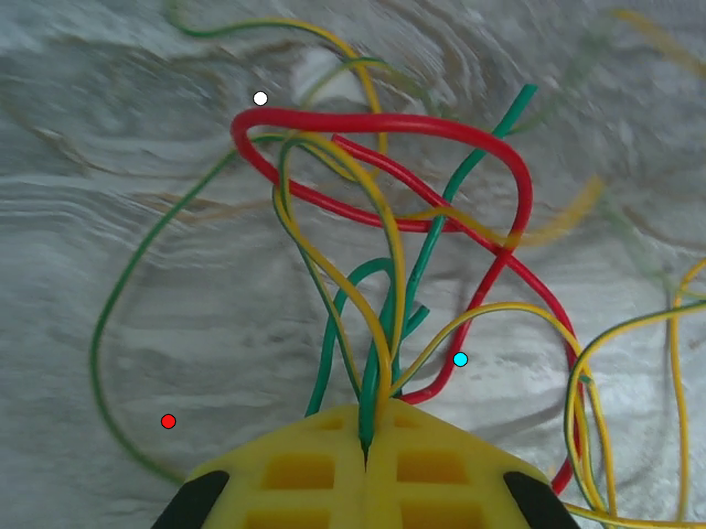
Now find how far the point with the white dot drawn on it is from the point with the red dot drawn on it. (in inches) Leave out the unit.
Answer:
3.3
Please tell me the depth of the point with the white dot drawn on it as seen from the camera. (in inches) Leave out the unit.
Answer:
4.5
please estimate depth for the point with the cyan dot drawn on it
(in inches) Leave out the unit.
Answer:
4.6
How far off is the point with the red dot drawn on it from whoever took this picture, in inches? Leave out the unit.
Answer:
3.8
